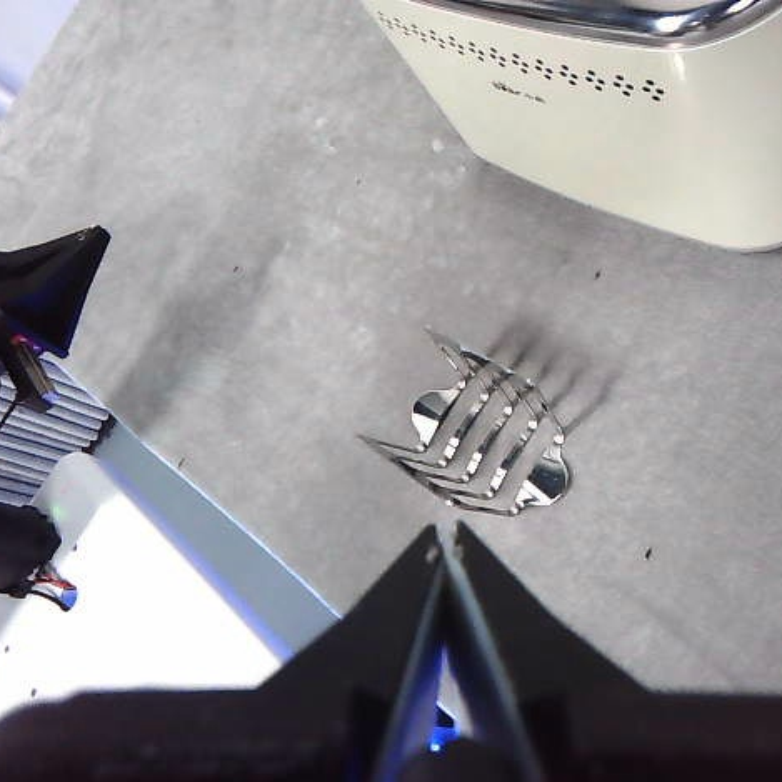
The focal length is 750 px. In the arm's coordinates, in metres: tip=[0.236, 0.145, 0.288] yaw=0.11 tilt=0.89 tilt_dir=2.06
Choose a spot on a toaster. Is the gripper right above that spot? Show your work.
Toaster: pixel (651, 100)
Where the gripper would land: (691, 691)
Gap right in the image ≈ 0.032 m (measured in the arm's xy plane; from this camera angle, the point appears left of the landing spot)
Gap up in the image ≈ 0.208 m
Image right, in the arm's axes = (cos(yaw), sin(yaw)) = (cos(0.11), sin(0.11)) = (0.994, 0.110)
Image up, in the arm's axes = (-sin(yaw), cos(yaw)) = (-0.110, 0.994)
Move = gap right × image right + gap up × image up = 0.032 × (0.994, 0.110) + 0.208 × (-0.110, 0.994) = (0.009, 0.210) m
Target = tip + move = (0.236, 0.145) + (0.009, 0.210) = (0.245, 0.355) m
Distance to move = √(0.009² + 0.210²) = 0.210 m
Lined up (within 0.02 m)? 0.210 ≥ 0.02, so no
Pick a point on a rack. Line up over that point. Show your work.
Rack: pixel (482, 431)
Where the gripper would land: (691, 691)
Gap right in the image ≈ -0.101 m
Gap up in the image ≈ 0.146 m
Image right, in the arm's axes = (cos(yaw), sin(yaw)) = (cos(0.11), sin(0.11)) = (0.994, 0.110)
Image up, in the arm's axes = (-sin(yaw), cos(yaw)) = (-0.110, 0.994)
Move = gap right × image right + gap up × image up = -0.101 × (0.994, 0.110) + 0.146 × (-0.110, 0.994) = (-0.116, 0.134) m
Target = tip + move = (0.236, 0.145) + (-0.116, 0.134) = (0.120, 0.279) m
Distance to move = √((-0.116)² + 0.134²) = 0.177 m
Already lined up (within 0.02 m)? 0.177 ≥ 0.02, so no
